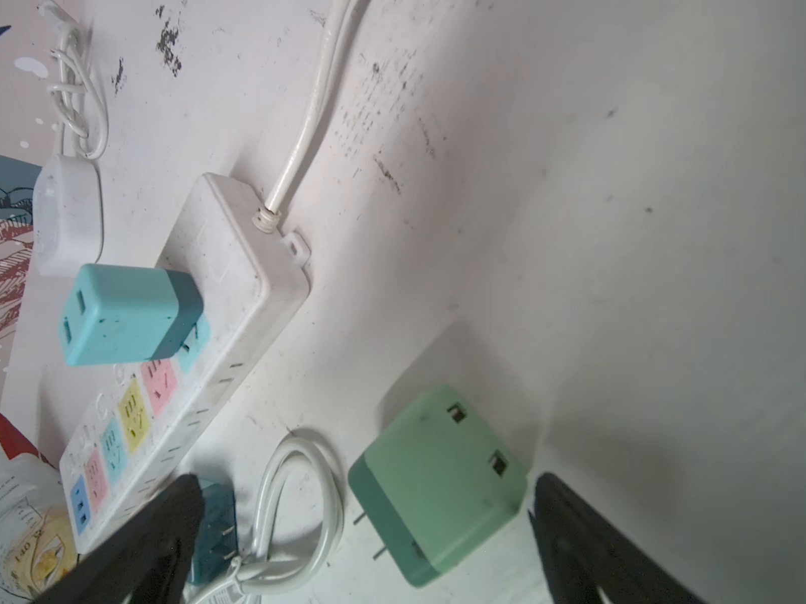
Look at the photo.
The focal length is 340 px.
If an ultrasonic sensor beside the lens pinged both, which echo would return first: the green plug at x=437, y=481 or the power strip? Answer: The green plug
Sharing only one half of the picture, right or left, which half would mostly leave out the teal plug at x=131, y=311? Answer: Right
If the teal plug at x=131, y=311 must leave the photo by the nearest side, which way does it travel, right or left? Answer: Left
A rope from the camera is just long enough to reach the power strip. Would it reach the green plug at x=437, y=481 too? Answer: Yes
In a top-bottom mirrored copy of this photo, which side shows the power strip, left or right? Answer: Left
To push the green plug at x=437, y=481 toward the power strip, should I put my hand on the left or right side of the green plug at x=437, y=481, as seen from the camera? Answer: Right
